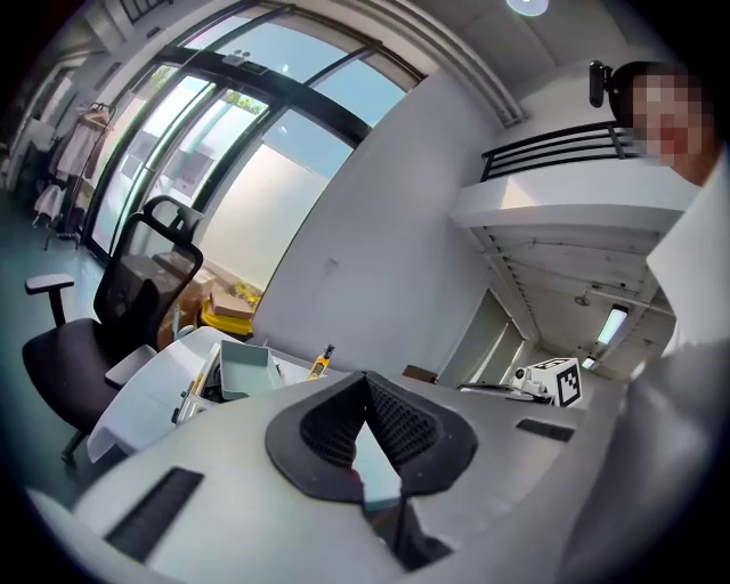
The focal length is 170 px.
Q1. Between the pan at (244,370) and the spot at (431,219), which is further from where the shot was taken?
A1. Farther: the spot at (431,219)

